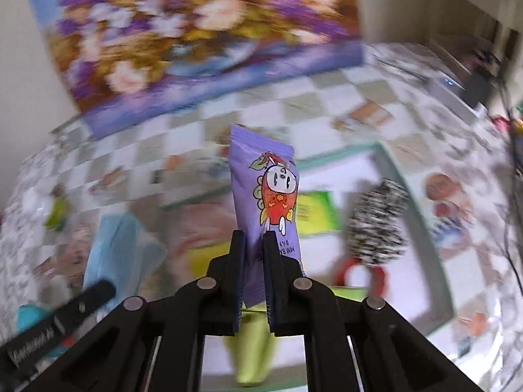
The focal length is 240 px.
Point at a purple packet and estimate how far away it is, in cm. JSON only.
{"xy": [264, 175], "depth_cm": 12.7}
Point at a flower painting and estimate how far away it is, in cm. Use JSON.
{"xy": [215, 2], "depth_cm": 30.6}
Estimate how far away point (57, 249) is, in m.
0.330
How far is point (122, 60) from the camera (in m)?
0.353
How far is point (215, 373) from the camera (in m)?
0.192
